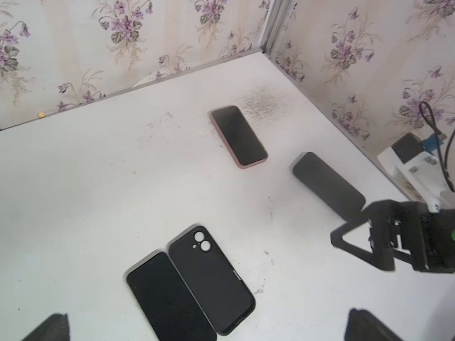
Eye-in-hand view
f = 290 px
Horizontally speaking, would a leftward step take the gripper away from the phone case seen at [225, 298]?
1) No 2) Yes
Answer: 2) Yes
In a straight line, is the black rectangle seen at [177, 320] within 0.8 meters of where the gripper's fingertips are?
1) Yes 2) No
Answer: 1) Yes
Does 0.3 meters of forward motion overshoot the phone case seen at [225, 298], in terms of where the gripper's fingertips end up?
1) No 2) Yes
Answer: 2) Yes
